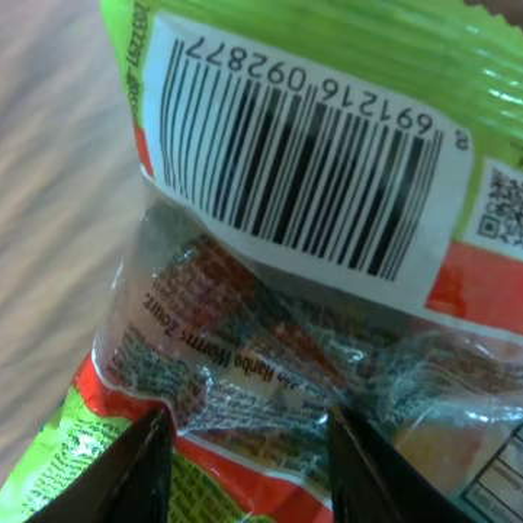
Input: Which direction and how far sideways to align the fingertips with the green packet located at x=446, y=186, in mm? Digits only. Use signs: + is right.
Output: 33
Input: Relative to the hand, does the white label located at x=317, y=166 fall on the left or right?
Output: right
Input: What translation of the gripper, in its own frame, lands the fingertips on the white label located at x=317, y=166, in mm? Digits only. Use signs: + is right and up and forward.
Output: [12, 52, 8]
